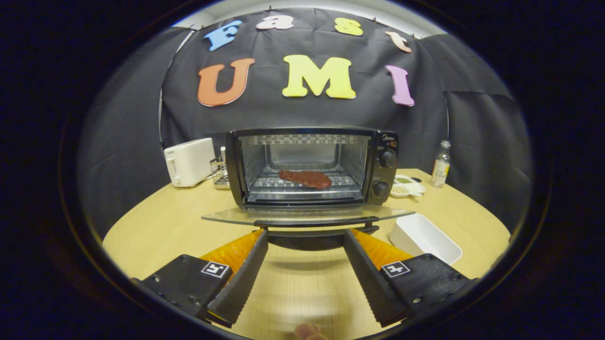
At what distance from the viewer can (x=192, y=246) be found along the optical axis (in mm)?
184

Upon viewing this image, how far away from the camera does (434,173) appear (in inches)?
15.71

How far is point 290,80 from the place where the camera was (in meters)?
0.588

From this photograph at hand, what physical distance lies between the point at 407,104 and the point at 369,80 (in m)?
0.258

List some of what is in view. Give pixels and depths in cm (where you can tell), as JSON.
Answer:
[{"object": "dropped glass door", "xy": [307, 215]}, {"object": "black toaster oven", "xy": [312, 165], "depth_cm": 49.9}]

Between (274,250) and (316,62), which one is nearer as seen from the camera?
(274,250)

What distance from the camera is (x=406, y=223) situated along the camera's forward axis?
8.46 inches

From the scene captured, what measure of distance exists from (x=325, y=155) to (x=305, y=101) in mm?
322

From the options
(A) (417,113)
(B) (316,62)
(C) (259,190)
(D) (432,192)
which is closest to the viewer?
(C) (259,190)

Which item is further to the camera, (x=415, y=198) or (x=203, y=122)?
(x=203, y=122)

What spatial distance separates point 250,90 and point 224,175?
0.461m

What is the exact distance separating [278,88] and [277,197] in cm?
57.1

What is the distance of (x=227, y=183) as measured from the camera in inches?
16.84

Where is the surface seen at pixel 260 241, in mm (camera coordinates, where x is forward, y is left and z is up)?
(118, 38, -73)

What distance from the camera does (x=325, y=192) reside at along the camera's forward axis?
0.333 metres

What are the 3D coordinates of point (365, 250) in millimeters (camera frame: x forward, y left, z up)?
(95, -48, -71)

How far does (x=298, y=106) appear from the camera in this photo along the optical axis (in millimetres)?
625

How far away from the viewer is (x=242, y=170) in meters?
0.283
